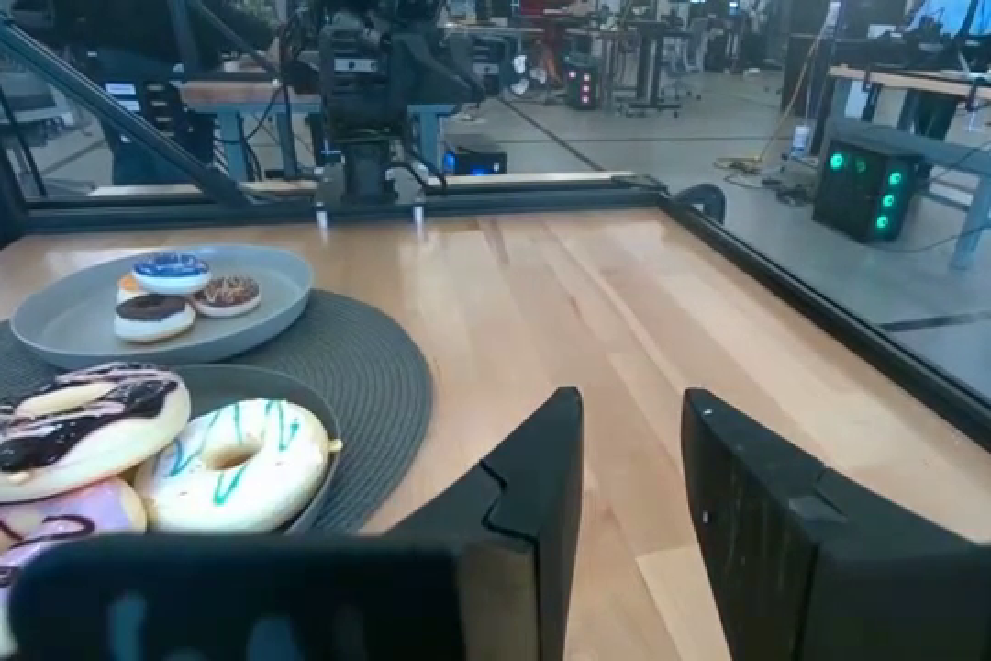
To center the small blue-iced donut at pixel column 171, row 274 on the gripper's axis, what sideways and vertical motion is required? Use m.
Left 0.305 metres; down 0.057 metres
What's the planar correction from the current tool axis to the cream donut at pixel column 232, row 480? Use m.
Left 0.159 metres; down 0.096 metres
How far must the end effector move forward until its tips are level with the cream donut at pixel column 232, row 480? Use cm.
Around 12.2 centimetres
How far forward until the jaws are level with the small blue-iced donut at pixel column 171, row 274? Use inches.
Around 12.7 inches
